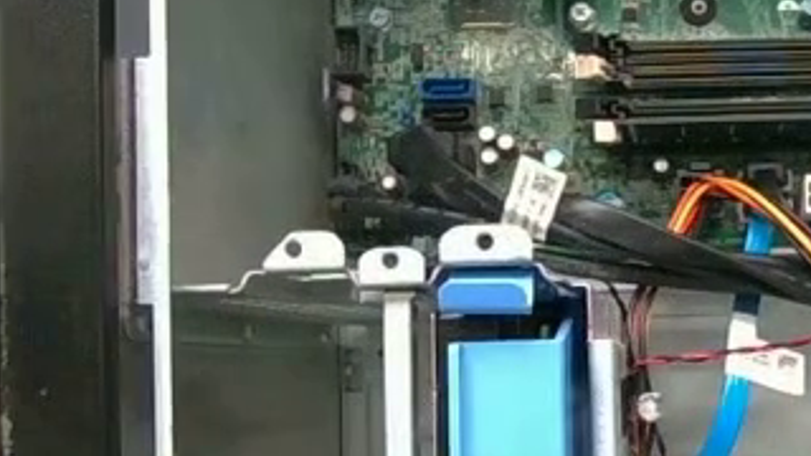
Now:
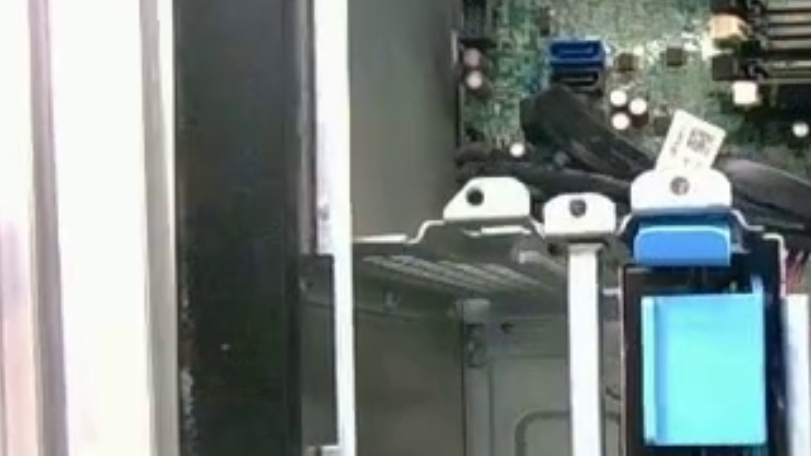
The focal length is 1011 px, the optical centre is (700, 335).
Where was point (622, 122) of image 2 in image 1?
[490, 156]
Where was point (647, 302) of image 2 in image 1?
[453, 348]
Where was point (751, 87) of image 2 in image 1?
[610, 126]
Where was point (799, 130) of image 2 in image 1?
[660, 166]
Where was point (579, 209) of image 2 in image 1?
[391, 261]
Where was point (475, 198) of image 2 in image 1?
[293, 250]
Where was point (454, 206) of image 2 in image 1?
[274, 257]
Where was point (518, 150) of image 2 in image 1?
[389, 183]
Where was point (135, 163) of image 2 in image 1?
hidden
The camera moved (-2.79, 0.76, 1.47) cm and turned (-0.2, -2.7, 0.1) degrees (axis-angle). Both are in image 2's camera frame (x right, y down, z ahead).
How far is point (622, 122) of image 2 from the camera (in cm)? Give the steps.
In image 1: (490, 156)
Lens distortion: small
Without the rotation = (490, 156) rotated by (0.2, 2.7, -0.1) degrees = (539, 154)
Parallax in x = 539 - 622 = -83 px
Pixels from centre = 539 - 700 = -161 px
Depth = (focal length * move right - pixels from centre * move ahead) / parallax = (1011 * (-2.79) - (-161) * 1.47) / (-83) = (-2820.69 - (-236.67)) / (-83) = -2584.02 / (-83) = 31.1 cm
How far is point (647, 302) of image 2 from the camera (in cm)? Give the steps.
In image 1: (453, 348)
Lens distortion: small
Without the rotation = (453, 348) rotated by (0.2, 2.7, -0.1) degrees = (503, 345)
Parallax in x = 503 - 647 = -144 px
Pixels from centre = 503 - 700 = -197 px
Depth = (focal length * move right - pixels from centre * move ahead) / parallax = (1011 * (-2.79) - (-197) * 1.47) / (-144) = (-2820.69 - (-289.59)) / (-144) = -2531.1 / (-144) = 17.6 cm
